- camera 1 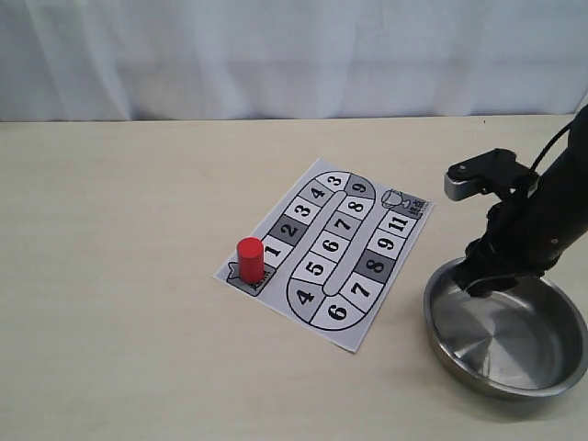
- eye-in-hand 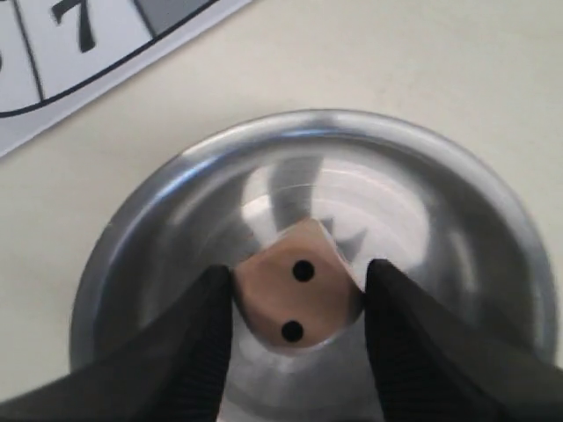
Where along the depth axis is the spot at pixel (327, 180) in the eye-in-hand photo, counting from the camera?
18.8 centimetres
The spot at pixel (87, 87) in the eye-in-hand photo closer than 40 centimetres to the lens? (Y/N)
Y
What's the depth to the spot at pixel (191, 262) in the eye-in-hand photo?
18.8 centimetres
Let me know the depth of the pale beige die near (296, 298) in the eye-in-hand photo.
11.1 centimetres
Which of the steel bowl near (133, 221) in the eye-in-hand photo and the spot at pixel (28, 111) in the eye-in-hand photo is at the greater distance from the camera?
The spot at pixel (28, 111) in the eye-in-hand photo
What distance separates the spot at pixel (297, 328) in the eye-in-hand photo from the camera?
11.3 centimetres
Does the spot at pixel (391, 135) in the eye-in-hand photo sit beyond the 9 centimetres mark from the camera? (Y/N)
Y
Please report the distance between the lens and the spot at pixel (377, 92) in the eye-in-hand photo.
18.4 centimetres
